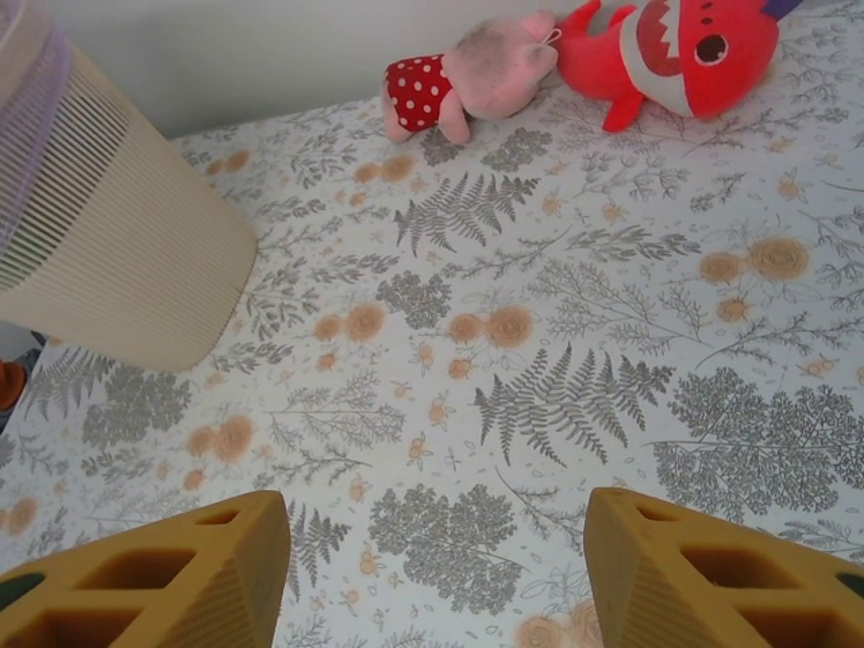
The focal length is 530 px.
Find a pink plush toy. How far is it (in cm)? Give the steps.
Location: (488, 77)
Edges: (385, 122), (551, 47)
Size in pixels = √((551 - 385)² + (122 - 47)²) = 182 px
Actual size ≈ 19.3 cm
Depth = focal length × actual size / size in pixels = 530 × 19.3 / 182 = 56.2 cm
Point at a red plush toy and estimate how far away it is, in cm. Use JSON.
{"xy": [689, 54], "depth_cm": 43.2}
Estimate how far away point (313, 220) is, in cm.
62.1
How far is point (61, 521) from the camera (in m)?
0.559
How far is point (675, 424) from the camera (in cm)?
38.5
